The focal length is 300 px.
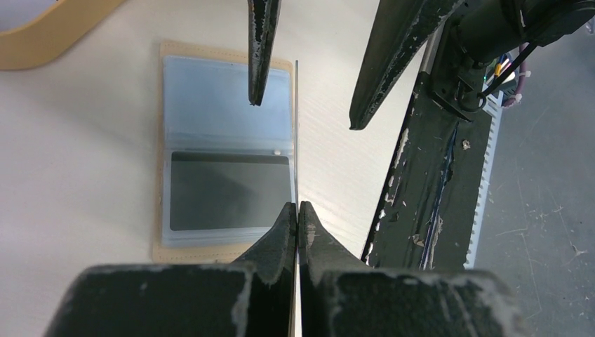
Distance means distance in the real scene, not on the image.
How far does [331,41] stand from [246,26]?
0.08m

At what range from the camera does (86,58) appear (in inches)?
7.96

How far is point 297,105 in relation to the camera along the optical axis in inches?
10.33

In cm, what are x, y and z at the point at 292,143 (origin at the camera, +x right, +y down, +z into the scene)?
(-0.8, -2.1, 25.1)

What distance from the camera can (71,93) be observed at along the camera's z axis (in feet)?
0.64

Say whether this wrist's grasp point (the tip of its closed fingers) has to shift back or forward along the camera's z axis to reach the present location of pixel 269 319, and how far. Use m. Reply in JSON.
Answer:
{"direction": "back", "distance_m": 0.101}

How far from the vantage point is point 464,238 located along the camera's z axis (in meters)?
0.31

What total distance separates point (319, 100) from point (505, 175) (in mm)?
255

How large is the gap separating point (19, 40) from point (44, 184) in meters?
0.08

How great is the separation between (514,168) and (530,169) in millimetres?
31

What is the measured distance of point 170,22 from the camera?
0.23m

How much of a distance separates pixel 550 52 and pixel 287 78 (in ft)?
1.50

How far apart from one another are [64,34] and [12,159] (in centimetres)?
8.1

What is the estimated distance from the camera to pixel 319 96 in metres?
0.27

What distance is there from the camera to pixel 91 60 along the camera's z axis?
0.20 meters

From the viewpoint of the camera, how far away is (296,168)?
24.0 centimetres

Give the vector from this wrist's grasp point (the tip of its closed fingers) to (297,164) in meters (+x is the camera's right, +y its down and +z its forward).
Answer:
(-0.002, -0.023, 0.104)

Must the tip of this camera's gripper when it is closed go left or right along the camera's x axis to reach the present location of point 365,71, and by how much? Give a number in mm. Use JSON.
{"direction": "right", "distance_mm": 28}

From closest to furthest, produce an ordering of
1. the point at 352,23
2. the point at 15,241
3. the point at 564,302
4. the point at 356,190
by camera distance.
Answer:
the point at 15,241 → the point at 356,190 → the point at 352,23 → the point at 564,302

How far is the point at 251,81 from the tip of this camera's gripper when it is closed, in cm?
6.5

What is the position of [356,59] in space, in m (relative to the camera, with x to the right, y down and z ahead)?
(0.053, -0.109, 0.300)

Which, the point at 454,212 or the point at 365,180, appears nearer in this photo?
the point at 365,180

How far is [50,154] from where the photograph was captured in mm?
185

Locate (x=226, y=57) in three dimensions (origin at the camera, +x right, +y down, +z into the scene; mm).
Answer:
(-61, -90, 244)

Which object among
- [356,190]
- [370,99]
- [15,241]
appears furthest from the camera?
[356,190]

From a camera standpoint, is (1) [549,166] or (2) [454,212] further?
(1) [549,166]

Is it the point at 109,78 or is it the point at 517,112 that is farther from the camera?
the point at 517,112
